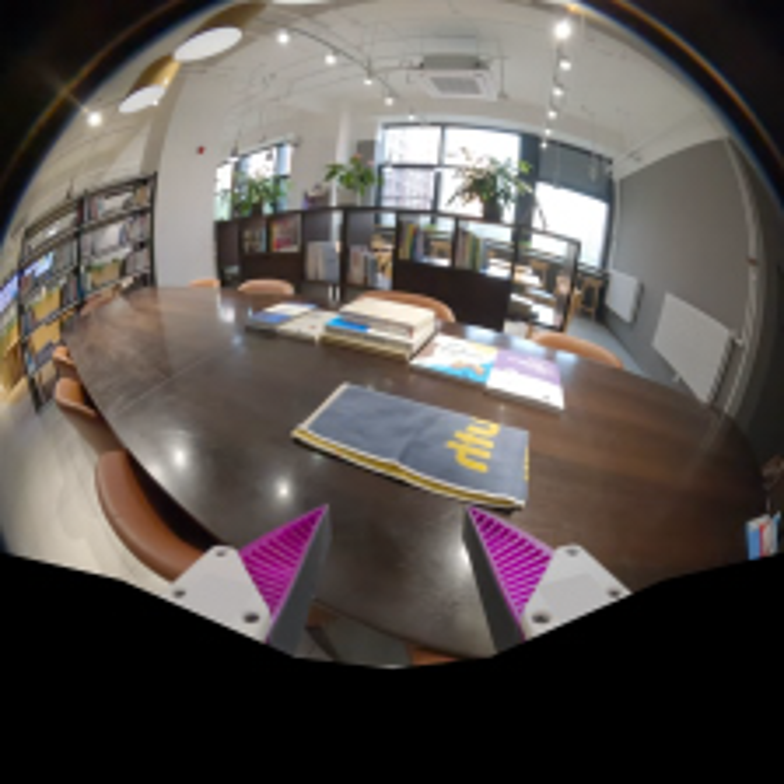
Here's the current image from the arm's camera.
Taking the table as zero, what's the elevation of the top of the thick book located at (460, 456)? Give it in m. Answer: about 0.018 m
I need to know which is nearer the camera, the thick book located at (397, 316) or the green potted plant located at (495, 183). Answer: the thick book
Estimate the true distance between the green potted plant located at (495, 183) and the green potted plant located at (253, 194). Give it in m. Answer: about 1.926 m
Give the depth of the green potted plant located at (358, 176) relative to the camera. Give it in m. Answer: about 1.821 m
